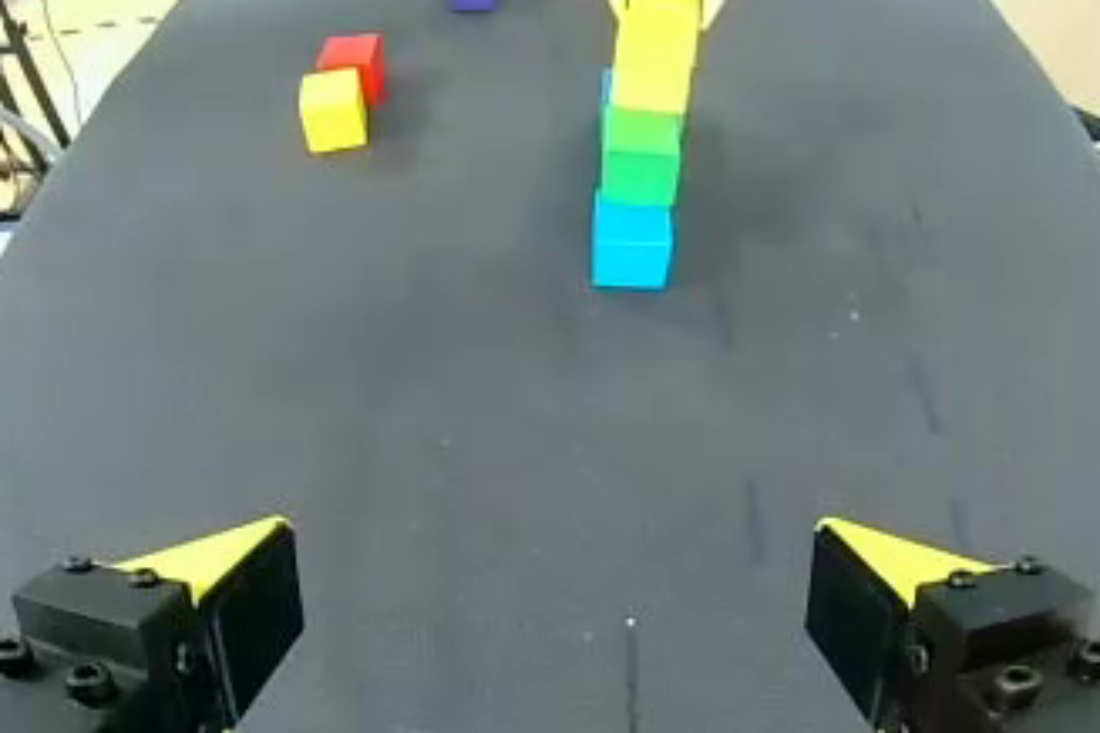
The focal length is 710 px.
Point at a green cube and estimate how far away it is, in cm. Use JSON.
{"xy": [644, 156], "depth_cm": 27.0}
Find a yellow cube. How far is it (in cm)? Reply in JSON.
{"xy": [331, 95], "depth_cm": 33.6}
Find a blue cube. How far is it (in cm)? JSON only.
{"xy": [630, 257], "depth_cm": 28.9}
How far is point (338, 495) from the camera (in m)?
0.24
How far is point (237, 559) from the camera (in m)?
0.08
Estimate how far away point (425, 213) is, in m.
0.33
